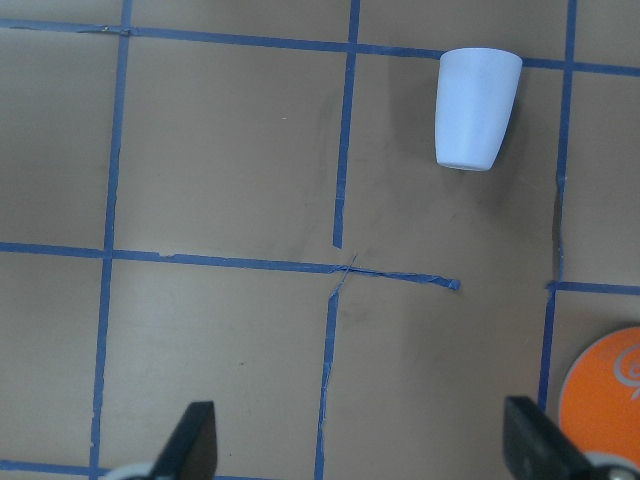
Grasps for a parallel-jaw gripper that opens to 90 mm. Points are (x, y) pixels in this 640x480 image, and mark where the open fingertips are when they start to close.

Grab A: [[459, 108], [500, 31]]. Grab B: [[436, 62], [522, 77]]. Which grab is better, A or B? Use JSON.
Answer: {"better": "B", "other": "finger_hits_object"}

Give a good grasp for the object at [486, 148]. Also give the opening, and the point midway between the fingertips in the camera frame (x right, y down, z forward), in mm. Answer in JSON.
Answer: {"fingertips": [[428, 109], [516, 121]], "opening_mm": 90, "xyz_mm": [150, -125, 466]}

